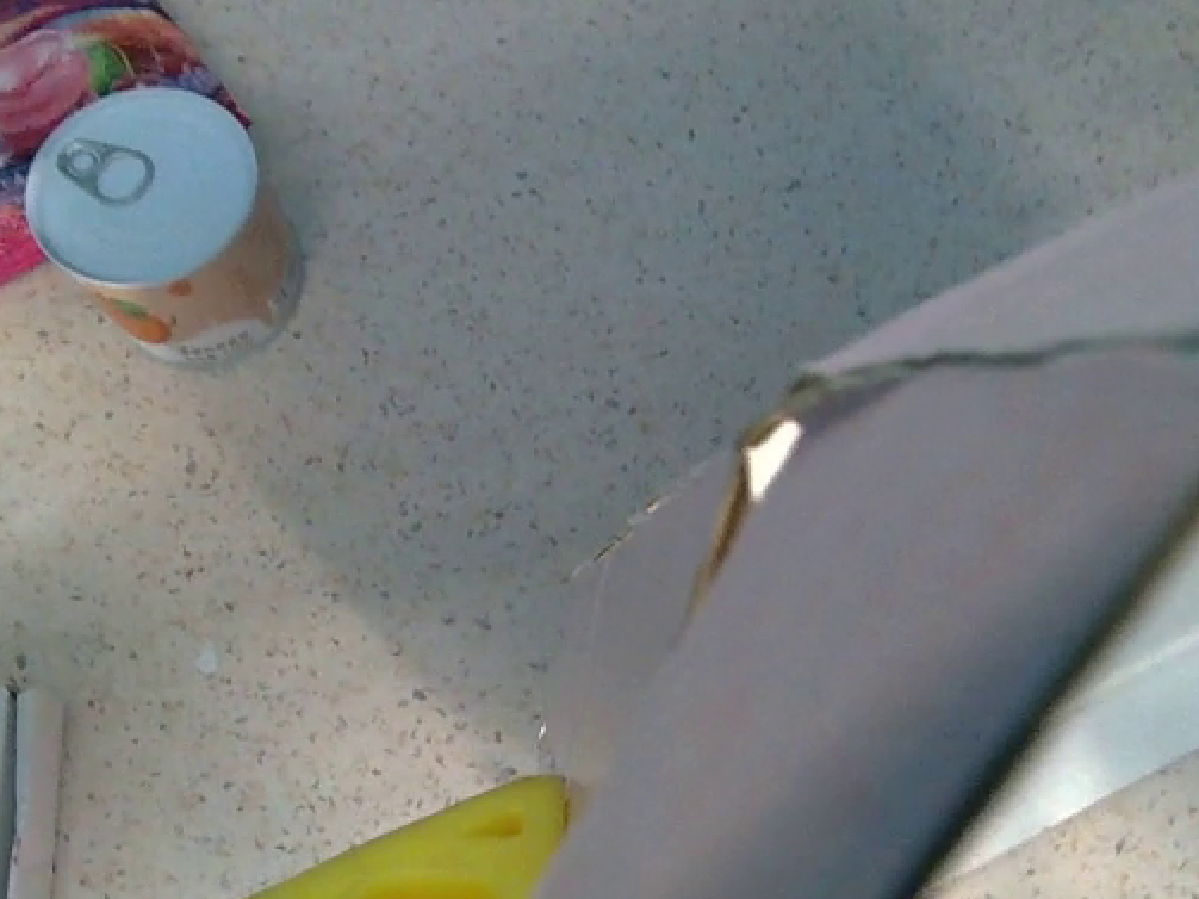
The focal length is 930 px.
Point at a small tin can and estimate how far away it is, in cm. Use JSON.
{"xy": [148, 203], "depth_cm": 29.9}
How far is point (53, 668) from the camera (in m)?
0.311
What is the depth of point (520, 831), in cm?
7.8
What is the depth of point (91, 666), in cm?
31.1
